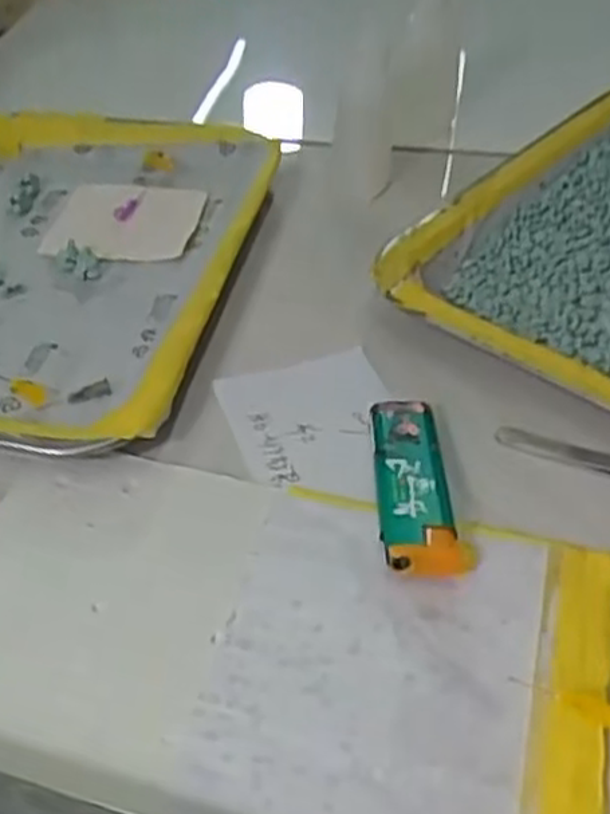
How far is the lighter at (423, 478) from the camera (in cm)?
30.9
